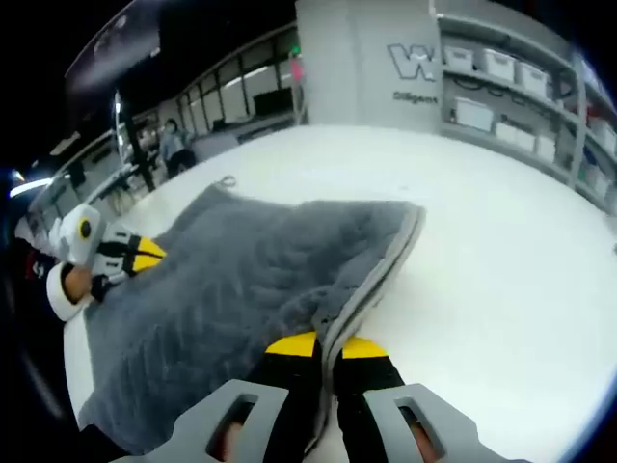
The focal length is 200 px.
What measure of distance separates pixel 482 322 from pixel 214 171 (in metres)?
0.684

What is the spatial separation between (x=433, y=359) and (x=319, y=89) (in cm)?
280.2

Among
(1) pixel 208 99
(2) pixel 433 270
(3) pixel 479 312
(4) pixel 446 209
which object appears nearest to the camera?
(3) pixel 479 312

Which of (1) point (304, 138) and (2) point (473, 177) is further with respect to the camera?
(1) point (304, 138)

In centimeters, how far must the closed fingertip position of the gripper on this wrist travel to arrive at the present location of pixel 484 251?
18.5

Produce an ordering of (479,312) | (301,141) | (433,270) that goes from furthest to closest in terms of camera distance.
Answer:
(301,141)
(433,270)
(479,312)

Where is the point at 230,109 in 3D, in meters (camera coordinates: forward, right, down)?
(3.504, -1.974, -2.863)

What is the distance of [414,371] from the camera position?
4.16 inches

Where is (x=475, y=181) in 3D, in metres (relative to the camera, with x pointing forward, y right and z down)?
(0.312, 0.311, -0.116)

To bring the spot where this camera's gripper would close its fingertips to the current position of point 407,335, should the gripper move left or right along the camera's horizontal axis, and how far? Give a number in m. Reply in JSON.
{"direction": "right", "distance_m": 0.052}

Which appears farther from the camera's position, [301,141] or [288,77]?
[288,77]

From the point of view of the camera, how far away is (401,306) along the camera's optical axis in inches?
5.85

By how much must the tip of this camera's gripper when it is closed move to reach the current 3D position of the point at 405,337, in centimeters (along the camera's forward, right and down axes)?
(0.0, 5.0, 1.6)

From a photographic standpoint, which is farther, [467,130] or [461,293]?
[467,130]

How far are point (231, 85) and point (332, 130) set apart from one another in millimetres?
4094

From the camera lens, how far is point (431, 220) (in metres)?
0.230

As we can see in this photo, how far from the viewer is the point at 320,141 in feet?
2.074

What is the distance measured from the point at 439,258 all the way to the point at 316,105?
2723 millimetres

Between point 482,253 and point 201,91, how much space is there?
5.783m

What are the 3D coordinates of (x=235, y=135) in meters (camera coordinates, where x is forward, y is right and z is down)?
(1.797, -0.885, -1.085)

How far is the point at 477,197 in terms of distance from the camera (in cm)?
26.6

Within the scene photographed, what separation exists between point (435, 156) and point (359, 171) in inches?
9.54

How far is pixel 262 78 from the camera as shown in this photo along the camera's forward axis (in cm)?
279.8

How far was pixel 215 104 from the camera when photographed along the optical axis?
11.605ft

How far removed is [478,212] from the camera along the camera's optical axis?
0.233m

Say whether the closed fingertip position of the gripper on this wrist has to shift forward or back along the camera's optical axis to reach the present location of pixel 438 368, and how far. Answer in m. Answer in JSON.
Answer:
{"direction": "back", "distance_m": 0.025}

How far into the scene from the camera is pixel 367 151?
0.481 m
